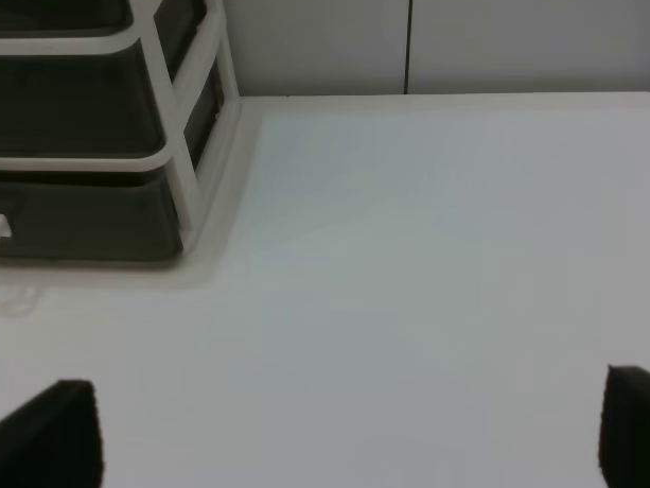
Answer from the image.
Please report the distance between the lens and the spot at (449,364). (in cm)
Looks like 46.8 centimetres.
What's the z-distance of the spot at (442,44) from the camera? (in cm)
Around 69.4 centimetres.
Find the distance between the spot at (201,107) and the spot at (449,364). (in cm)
Just about 32.4 centimetres.
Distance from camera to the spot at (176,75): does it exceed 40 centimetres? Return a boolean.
true
